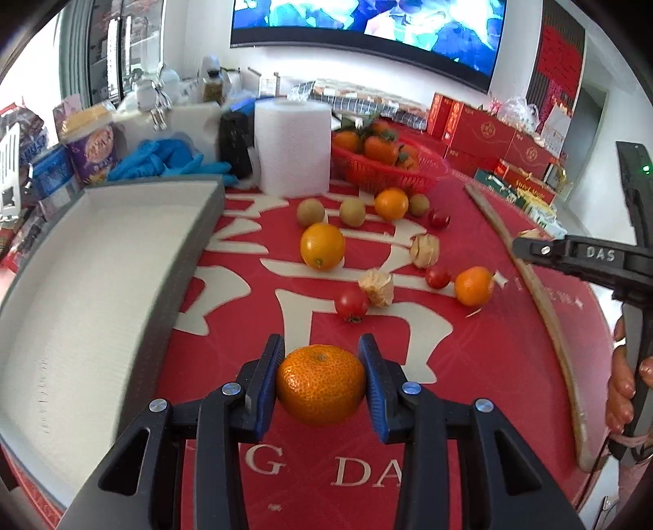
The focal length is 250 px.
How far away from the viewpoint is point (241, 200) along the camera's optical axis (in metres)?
0.250

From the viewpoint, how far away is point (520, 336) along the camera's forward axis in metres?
0.172

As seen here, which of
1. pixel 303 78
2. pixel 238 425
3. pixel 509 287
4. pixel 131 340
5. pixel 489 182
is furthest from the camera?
pixel 303 78

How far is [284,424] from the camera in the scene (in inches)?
4.67

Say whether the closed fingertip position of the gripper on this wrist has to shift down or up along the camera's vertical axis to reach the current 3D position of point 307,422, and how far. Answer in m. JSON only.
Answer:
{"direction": "down", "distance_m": 0.021}

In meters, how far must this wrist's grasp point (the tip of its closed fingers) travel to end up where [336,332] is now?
0.032

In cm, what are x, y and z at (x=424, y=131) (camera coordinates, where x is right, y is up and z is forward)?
(65.8, 92.7, 128.6)

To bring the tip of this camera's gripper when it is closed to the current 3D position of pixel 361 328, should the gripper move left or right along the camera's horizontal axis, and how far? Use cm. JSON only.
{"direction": "right", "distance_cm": 2.8}

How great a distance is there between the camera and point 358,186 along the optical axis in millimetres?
288

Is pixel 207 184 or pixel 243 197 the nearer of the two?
pixel 207 184

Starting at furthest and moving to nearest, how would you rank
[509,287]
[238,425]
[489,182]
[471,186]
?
[489,182]
[471,186]
[509,287]
[238,425]

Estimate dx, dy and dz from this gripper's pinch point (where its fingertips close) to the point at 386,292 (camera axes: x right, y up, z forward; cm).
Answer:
(4.4, 2.5, 3.3)

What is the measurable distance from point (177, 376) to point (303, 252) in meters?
0.121

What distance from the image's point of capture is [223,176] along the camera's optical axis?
25.2cm

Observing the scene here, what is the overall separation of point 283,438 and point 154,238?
0.200m

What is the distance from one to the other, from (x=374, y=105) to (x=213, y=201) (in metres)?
1.477

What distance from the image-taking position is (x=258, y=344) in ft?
0.490

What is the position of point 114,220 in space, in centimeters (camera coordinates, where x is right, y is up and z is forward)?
(-23.0, 6.5, 20.5)

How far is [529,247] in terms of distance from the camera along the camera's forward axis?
15.7cm

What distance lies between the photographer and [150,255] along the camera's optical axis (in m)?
0.182

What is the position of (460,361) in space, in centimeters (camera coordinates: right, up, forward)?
(10.2, -6.0, 15.4)

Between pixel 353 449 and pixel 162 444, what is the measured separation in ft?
0.332

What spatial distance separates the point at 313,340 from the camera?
0.156 m

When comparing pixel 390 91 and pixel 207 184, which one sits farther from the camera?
pixel 390 91

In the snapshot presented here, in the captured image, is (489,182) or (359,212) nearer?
(359,212)

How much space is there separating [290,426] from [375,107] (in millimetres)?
1611

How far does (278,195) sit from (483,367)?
253 mm
